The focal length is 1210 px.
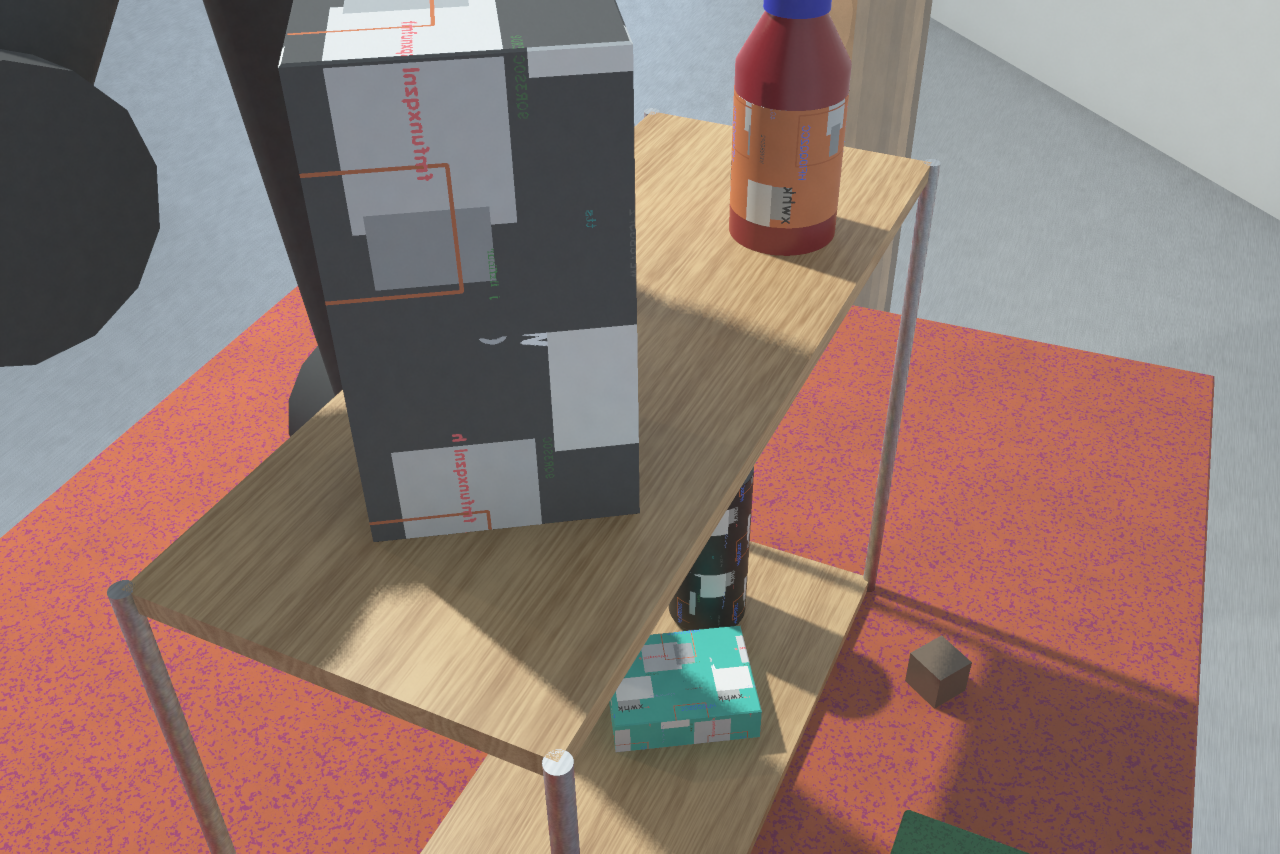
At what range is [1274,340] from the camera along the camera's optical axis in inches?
103.38

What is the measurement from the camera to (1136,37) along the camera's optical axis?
334.6 cm

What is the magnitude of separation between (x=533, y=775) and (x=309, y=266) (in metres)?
0.329

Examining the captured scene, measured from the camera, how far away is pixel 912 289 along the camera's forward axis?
27.85 inches

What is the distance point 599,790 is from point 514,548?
34.4cm

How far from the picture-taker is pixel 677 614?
2.676 feet

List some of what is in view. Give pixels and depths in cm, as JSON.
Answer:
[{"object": "cube", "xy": [938, 671], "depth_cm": 76.9}]

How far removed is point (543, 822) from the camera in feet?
2.316

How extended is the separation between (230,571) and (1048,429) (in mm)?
761

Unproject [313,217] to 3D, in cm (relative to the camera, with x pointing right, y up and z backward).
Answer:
(-9.4, 6.0, -35.0)

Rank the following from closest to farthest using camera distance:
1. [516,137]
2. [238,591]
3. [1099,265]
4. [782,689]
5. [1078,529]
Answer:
[516,137] → [238,591] → [782,689] → [1078,529] → [1099,265]

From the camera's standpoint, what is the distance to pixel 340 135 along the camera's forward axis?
33.6 cm

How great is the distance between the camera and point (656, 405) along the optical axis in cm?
49.2

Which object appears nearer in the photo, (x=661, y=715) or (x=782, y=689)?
(x=661, y=715)

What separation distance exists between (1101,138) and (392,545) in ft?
11.218

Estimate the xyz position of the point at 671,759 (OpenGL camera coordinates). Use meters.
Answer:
(0.019, -0.203, -0.740)

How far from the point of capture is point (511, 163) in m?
0.349

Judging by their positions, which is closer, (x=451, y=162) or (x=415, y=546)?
(x=451, y=162)
